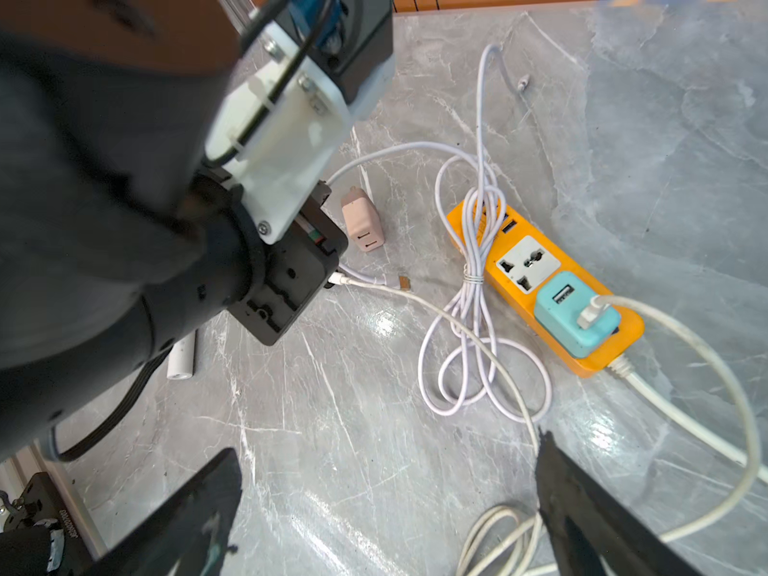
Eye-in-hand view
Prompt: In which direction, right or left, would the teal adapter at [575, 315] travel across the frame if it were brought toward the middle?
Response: left

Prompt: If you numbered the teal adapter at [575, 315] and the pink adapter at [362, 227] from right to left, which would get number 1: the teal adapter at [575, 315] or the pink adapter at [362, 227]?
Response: the teal adapter

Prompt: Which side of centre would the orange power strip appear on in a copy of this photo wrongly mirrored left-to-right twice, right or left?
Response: right

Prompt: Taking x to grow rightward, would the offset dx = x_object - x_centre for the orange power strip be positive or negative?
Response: positive

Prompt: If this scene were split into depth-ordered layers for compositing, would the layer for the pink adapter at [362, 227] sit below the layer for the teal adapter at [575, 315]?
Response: yes

